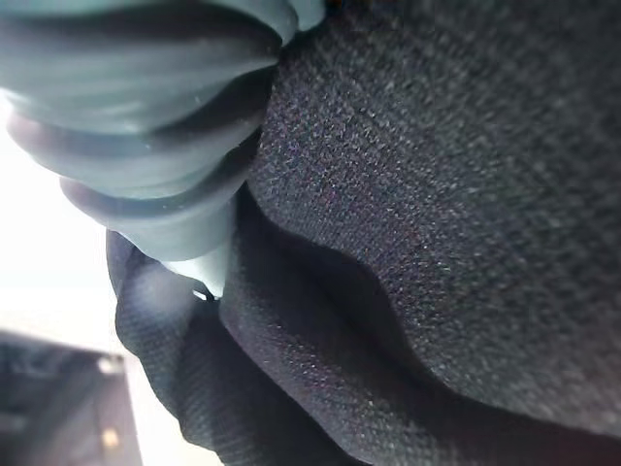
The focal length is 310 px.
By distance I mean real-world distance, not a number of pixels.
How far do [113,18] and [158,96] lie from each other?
1.1 cm

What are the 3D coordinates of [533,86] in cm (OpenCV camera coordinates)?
(3.8, -2.6, 5.0)

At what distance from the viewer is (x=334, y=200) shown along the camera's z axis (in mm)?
66

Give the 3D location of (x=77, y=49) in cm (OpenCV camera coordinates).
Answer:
(-2.9, -2.6, 4.0)

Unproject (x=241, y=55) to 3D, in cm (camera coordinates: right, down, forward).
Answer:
(-0.9, -3.2, 5.1)

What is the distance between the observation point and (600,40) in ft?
0.139

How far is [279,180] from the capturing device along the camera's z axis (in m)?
0.070

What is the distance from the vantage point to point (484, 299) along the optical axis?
0.204 ft

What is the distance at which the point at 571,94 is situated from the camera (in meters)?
0.047

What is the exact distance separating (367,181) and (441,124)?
0.056 feet

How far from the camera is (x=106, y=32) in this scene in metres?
0.041

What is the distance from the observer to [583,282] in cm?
5.2

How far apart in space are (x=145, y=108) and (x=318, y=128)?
32 mm

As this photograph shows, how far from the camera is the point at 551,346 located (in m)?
0.055

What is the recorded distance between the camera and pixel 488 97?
5.4 centimetres

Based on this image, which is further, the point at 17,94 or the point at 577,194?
the point at 577,194

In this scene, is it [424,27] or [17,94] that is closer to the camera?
[17,94]

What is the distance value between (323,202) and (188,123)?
30 mm
